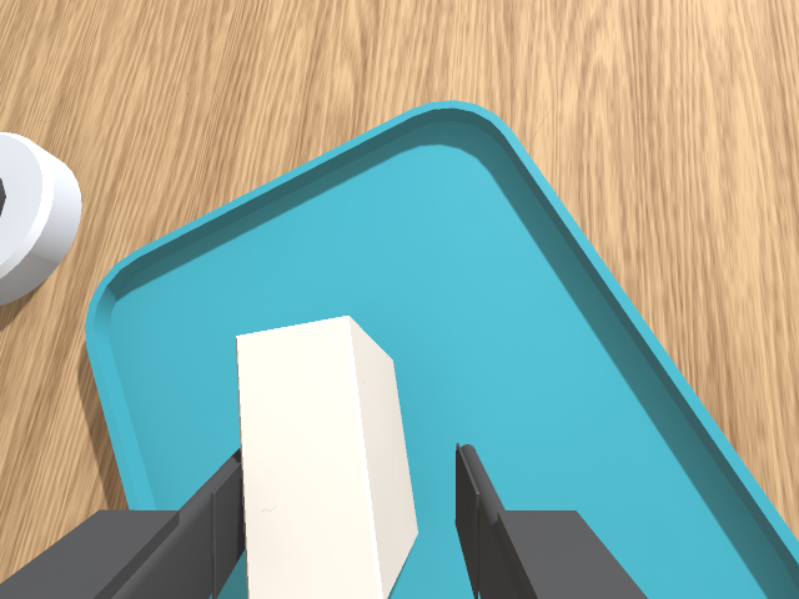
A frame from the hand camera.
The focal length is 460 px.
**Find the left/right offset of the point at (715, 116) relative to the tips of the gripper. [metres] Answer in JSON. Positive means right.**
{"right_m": 0.153}

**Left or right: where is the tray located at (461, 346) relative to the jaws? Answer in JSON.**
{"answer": "right"}

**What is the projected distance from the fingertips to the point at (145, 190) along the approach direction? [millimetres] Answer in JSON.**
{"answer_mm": 112}

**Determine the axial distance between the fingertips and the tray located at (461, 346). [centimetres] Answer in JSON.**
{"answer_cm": 6.2}

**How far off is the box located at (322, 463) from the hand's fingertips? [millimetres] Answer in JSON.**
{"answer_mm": 24}

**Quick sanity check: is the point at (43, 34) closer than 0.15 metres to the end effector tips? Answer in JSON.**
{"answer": false}

